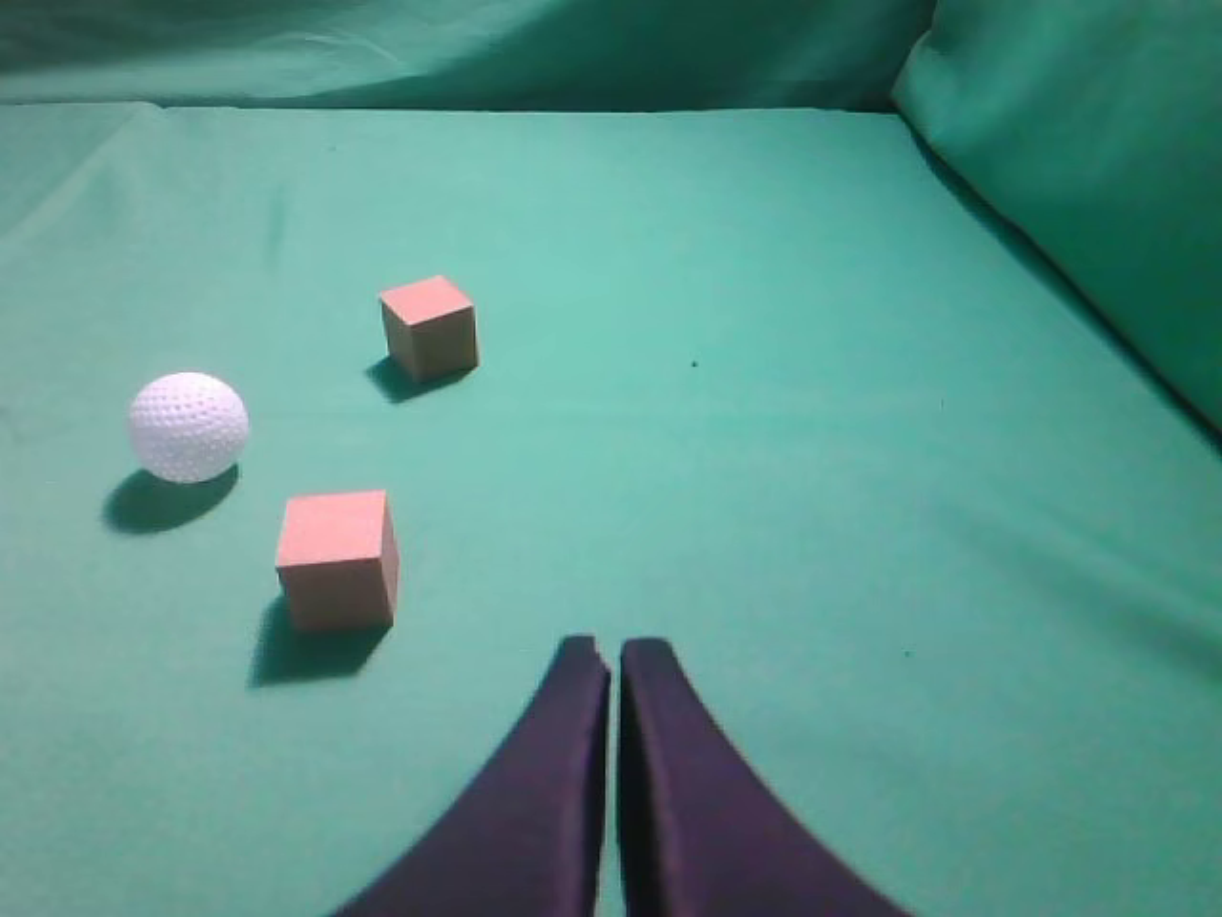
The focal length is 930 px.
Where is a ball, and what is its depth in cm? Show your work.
Location: (188, 426)
Edge pixels: (189, 371), (189, 482)
Size in pixels = 482 − 371 = 111 px
True size ≈ 4.0 cm
Depth = focal length × true size ÷ size in pixels = 930 × 4.0 ÷ 111 = 33.5 cm
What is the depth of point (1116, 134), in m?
0.429
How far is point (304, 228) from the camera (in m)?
0.529
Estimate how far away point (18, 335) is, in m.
0.438
